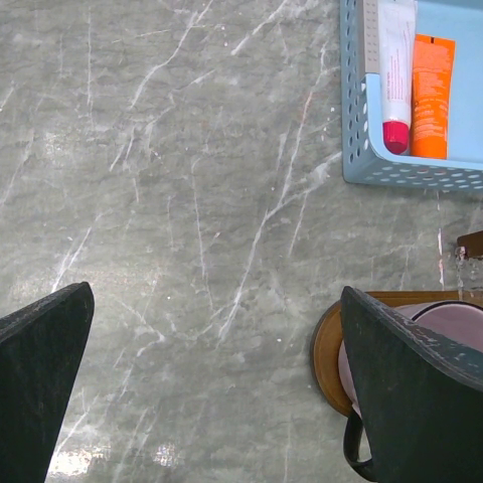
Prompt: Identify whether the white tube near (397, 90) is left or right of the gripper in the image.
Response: right

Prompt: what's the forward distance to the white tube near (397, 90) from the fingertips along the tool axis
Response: 26.2 centimeters

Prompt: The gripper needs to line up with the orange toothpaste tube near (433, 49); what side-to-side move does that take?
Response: right: 19.1 centimeters

